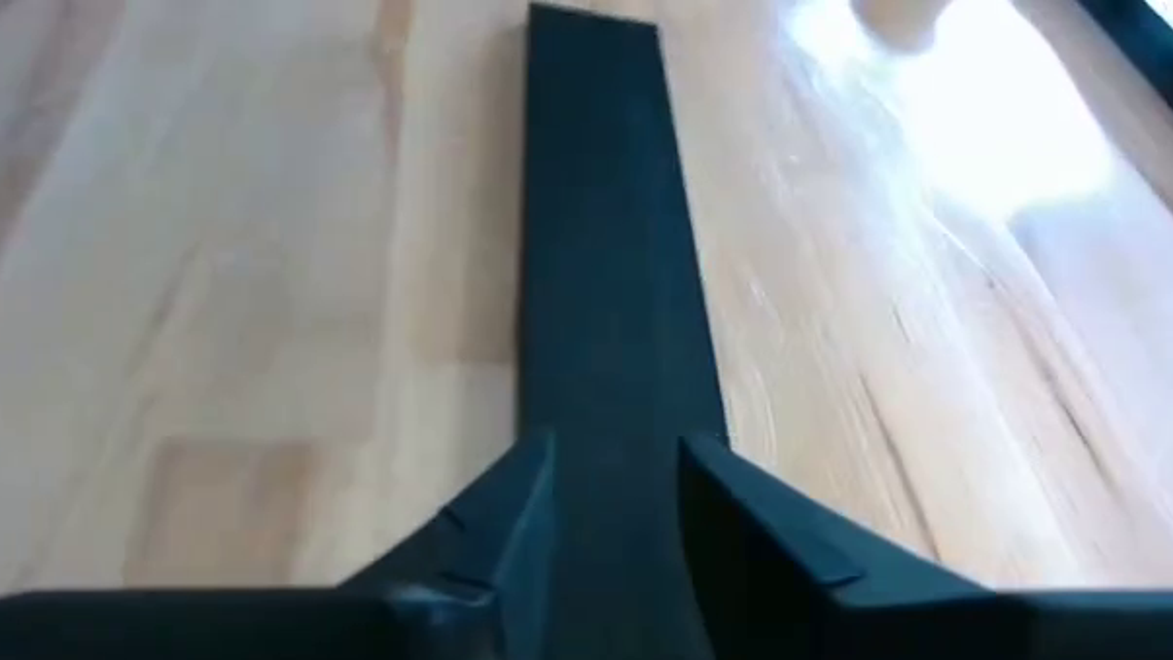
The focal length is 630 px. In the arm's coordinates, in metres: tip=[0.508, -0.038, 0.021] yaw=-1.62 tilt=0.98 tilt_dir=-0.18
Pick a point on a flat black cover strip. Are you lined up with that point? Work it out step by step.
Flat black cover strip: at (600, 254)
Spot straight below the gripper: (578, 527)
Offset right in the picture ~ 0.006 m
Offset up in the picture ~ 0.078 m
Picture right, in the arm's axes = (cos(yaw), sin(yaw)) = (cos(-1.62), sin(-1.62)) = (-0.049, -0.999)
Picture up, in the arm's axes = (-sin(yaw), cos(yaw)) = (0.999, -0.049)
Move = offset right * picture right + offset up * picture up = 0.006 * (-0.049, -0.999) + 0.078 * (0.999, -0.049) = (0.078, -0.010) m
Goal = tip + move = (0.508, -0.038) + (0.078, -0.010) = (0.586, -0.048) m
Distance to move = sqrt(0.078**2 + (-0.010)**2) = 0.079 m
Lined up (within 0.02 m)? 0.079 >= 0.02, so no
